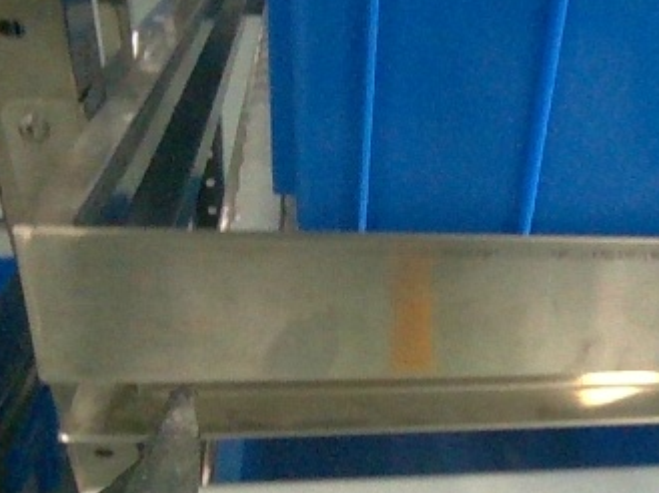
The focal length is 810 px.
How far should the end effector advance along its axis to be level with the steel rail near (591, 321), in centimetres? The steel rail near (591, 321) is 21.5 cm ahead.
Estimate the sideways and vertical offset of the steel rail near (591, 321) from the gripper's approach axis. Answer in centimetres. The gripper should go 5.4 cm right and 11.2 cm down.
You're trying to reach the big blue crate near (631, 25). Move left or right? Right, judging by the image.
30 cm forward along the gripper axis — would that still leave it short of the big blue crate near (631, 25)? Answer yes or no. no
